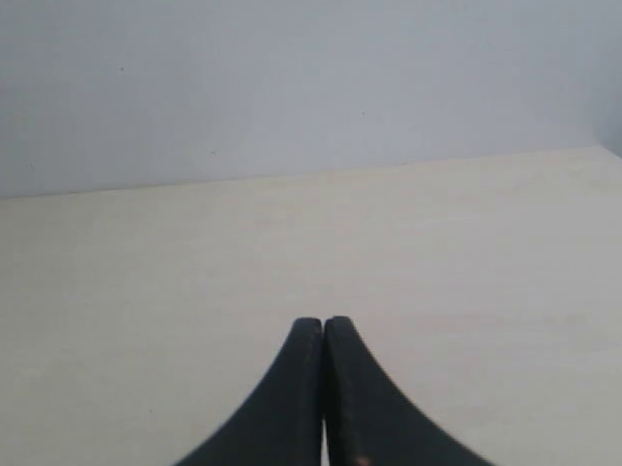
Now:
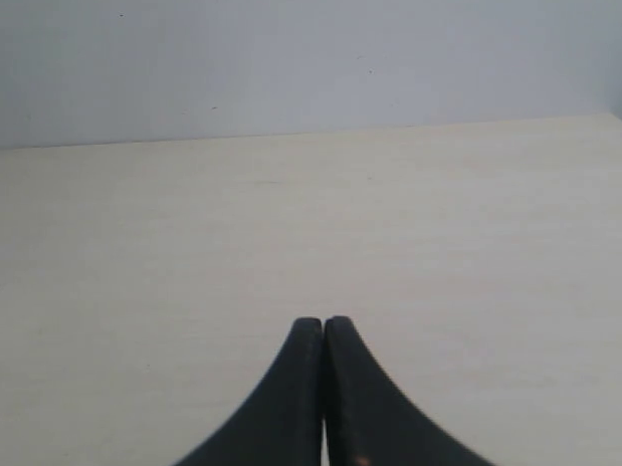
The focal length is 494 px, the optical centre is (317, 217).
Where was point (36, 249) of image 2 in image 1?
[39, 298]
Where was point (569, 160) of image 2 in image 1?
[562, 194]
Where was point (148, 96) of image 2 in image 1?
[149, 144]
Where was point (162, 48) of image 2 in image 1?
[163, 98]
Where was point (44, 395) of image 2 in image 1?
[47, 447]
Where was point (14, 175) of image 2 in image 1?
[18, 224]
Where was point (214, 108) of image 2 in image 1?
[214, 153]
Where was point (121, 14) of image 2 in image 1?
[123, 67]
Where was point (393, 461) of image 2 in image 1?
on the gripper
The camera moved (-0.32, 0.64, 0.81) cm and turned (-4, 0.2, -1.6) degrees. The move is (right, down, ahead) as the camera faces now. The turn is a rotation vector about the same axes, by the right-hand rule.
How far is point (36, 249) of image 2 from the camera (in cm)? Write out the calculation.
In image 1: (39, 298)
Lens distortion: small
Without the rotation = (39, 298) rotated by (4, -0.2, 1.6) degrees = (37, 255)
Shift in y = 255 - 249 = 6 px, too small to triangulate
Estimated depth ≈ 45.7 cm
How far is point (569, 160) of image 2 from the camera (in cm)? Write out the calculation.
In image 1: (562, 194)
Lens distortion: small
Without the rotation = (562, 194) rotated by (4, -0.2, 1.6) degrees = (562, 166)
Shift in x = 562 - 569 = -7 px, too small to triangulate
Estimated depth ≈ 57.1 cm
